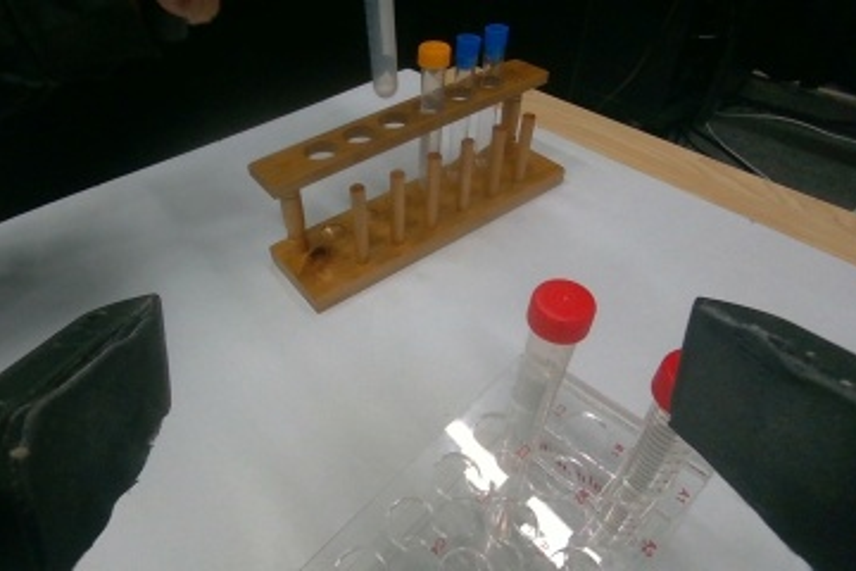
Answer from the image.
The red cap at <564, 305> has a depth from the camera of 16.8 centimeters.
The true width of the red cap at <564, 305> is 2.0 centimeters.
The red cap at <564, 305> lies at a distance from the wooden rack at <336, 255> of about 21.7 centimeters.
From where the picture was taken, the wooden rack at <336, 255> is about 36.5 centimeters away.
